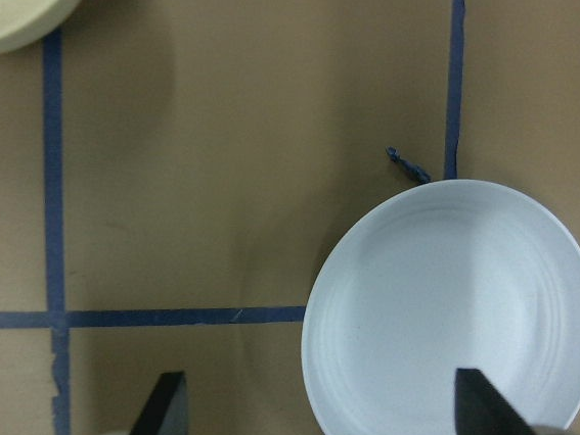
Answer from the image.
distance from camera to the point at (161, 433): 11.6 cm
camera depth of the plate at (452, 325): 32.0 cm
the point at (98, 149) depth: 26.8 cm
camera depth of the point at (155, 147): 27.4 cm
Distance (the plate at (452, 325), the point at (374, 277)): 6.6 cm
the point at (374, 277) distance from lens: 30.4 cm
shallower of the point at (578, 332) and the point at (137, 37): The point at (137, 37)
